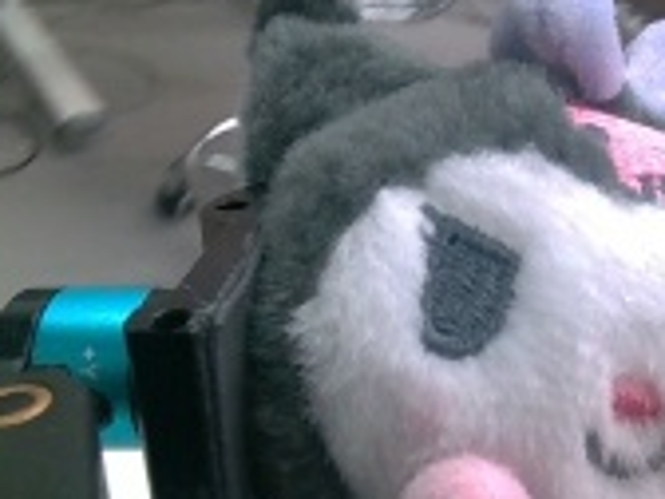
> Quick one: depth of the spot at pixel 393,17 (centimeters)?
101.6 centimeters
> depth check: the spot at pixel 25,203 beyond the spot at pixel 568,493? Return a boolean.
true
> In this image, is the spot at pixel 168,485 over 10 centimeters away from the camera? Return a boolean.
false
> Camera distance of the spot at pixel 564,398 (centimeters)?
7.2 centimeters
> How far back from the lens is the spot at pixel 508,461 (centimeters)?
7.3 centimeters
